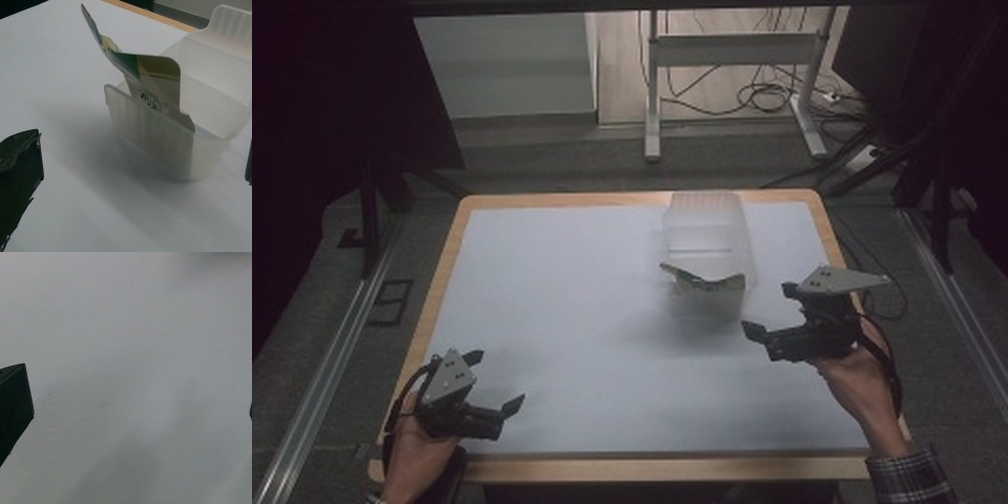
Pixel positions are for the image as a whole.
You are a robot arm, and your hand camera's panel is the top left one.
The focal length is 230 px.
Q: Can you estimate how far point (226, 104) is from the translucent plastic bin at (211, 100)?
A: 2.1 cm
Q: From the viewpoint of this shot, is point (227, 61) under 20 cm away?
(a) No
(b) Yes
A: (a) No
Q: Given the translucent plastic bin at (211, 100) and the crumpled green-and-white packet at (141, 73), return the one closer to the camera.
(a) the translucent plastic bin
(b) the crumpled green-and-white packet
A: (b) the crumpled green-and-white packet
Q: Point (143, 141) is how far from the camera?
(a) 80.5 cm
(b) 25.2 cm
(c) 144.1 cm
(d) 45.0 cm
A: (b) 25.2 cm
